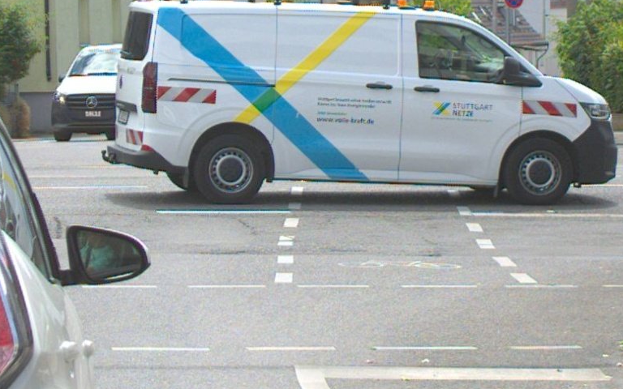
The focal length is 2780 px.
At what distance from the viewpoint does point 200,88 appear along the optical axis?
87.2 ft

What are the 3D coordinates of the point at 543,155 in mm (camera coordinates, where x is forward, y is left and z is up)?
(27341, -2273, 382)

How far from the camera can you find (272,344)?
14.8 meters

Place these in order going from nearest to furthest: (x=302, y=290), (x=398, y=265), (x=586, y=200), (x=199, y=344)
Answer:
(x=199, y=344)
(x=302, y=290)
(x=398, y=265)
(x=586, y=200)

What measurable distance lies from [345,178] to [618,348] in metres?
12.2

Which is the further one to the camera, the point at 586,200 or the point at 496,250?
the point at 586,200

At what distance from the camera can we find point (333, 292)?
1801 cm

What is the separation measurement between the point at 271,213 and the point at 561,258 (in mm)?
5046

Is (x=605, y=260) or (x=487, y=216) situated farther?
(x=487, y=216)

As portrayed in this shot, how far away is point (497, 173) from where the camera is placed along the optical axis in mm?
27345

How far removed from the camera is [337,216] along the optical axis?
25720mm

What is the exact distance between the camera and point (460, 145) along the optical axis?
2722cm

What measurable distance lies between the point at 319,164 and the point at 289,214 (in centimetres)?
114

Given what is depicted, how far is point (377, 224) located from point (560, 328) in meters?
9.38

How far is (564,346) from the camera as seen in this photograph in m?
14.9

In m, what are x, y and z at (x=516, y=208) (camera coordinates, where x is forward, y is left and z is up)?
(27.05, -1.98, -0.13)

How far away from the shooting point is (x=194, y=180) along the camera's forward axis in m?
26.7

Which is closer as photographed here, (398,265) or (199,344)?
(199,344)

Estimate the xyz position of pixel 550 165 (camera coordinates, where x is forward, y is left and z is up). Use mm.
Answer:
(27416, -2344, 284)

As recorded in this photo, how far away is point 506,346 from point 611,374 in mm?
1384

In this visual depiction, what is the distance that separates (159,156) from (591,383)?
1368 cm

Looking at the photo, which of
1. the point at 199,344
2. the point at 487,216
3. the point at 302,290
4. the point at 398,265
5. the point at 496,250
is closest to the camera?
the point at 199,344

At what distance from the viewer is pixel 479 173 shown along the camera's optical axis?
1073 inches
